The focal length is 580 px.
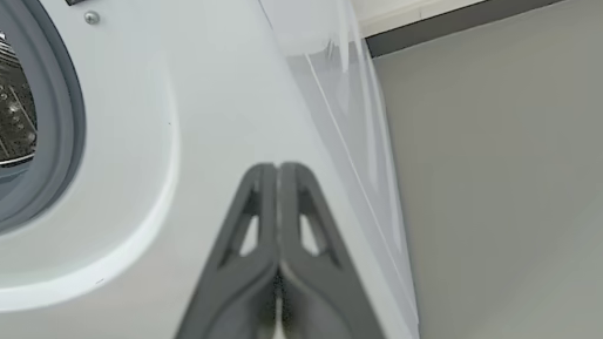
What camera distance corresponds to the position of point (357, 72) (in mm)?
677

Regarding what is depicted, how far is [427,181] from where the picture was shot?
30.42 inches

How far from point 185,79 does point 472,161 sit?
52.0 cm

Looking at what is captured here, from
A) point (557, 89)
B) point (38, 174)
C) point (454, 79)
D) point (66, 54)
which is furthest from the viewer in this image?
point (454, 79)

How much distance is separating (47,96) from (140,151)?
0.07 meters

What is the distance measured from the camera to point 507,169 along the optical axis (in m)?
0.74

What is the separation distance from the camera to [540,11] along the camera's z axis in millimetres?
932

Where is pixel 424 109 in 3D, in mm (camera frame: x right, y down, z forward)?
(181, -92, 873)

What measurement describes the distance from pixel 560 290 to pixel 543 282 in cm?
1.8

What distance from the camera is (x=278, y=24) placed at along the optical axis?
13.21 inches

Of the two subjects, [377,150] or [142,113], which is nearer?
[142,113]

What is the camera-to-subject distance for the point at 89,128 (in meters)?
0.40

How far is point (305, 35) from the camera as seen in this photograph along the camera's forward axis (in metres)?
0.41

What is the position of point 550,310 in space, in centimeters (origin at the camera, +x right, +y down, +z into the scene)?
(24.7, 13.9, 59.3)

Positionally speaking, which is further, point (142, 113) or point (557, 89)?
point (557, 89)

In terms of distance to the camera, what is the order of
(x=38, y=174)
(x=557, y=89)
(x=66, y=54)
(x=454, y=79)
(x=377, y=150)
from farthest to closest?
(x=454, y=79)
(x=557, y=89)
(x=377, y=150)
(x=38, y=174)
(x=66, y=54)

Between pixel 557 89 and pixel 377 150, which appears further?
pixel 557 89

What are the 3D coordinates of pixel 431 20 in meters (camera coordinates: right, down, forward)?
(0.213, -0.249, 0.962)

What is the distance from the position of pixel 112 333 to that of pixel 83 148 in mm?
215

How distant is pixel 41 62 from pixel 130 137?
7.7 centimetres

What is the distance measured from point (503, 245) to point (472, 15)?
45.2 centimetres

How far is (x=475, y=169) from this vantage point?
29.80 inches

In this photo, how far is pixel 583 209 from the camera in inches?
25.93
